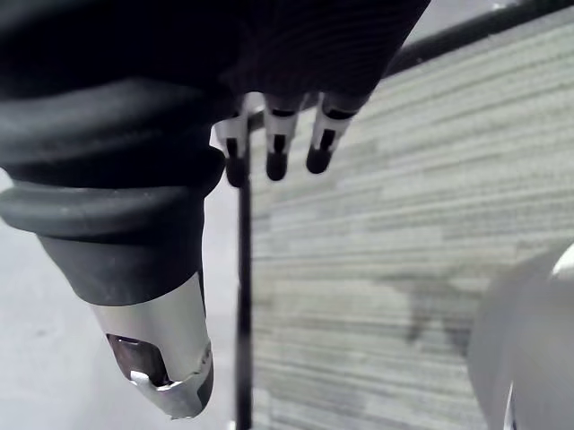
Operator: Camera-to-surface at 214,235 range in centimetres? Leave out the unit.
Robot: 64.4
Operator: How far does the surface at 146,362 lie from the point of view of this shot in centimetres? Leave out the unit.
Robot: 7.4
Operator: Camera-to-surface at 45,387 range in centimetres? Leave out the unit.
Robot: 35.7
